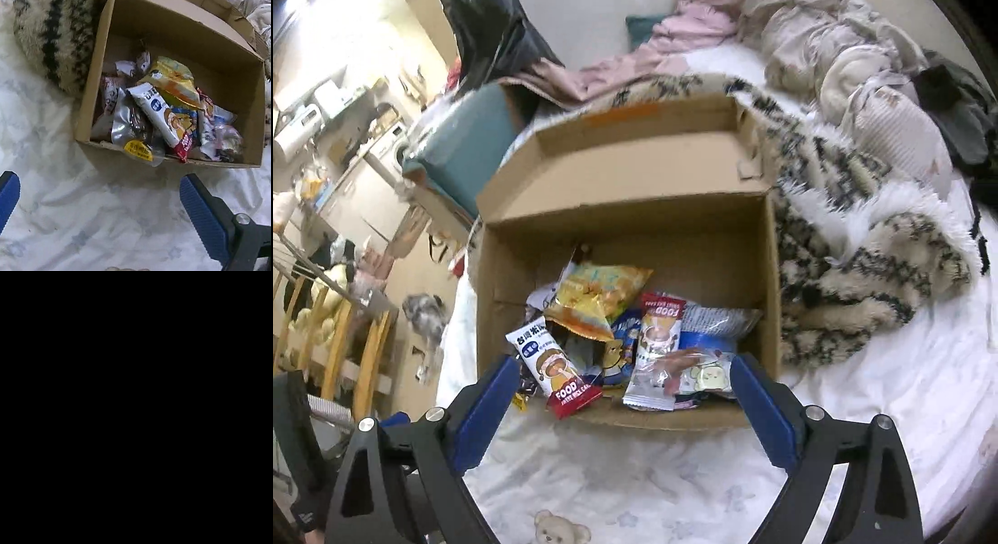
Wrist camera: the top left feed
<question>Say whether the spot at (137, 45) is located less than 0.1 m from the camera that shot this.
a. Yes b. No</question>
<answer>b</answer>
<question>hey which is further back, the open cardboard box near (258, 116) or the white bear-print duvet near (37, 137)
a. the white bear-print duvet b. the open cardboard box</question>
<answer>b</answer>
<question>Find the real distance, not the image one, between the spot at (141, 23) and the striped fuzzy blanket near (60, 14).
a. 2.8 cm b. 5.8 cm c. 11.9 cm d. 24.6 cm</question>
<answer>c</answer>
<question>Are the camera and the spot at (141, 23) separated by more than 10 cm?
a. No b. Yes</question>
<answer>b</answer>
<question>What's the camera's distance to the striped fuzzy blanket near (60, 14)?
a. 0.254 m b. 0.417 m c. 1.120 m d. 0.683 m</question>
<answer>a</answer>
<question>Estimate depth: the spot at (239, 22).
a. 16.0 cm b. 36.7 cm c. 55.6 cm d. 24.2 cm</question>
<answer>b</answer>
